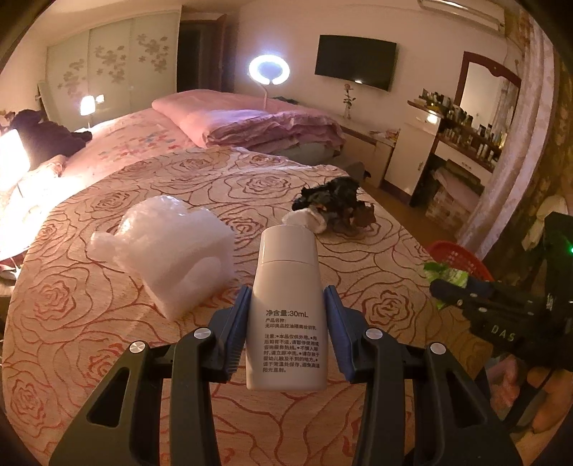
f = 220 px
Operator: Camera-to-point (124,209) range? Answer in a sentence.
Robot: The camera is 26.0 cm from point (124,209).
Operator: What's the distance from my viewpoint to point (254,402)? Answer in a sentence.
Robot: I'd estimate 12.8 cm.
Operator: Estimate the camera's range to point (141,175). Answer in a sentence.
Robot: That's 37.1 cm.
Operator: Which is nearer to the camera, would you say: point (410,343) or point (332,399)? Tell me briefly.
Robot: Point (332,399).
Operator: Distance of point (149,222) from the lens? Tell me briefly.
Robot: Roughly 15.2 cm.
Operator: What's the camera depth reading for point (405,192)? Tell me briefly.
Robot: 156.4 cm from the camera.
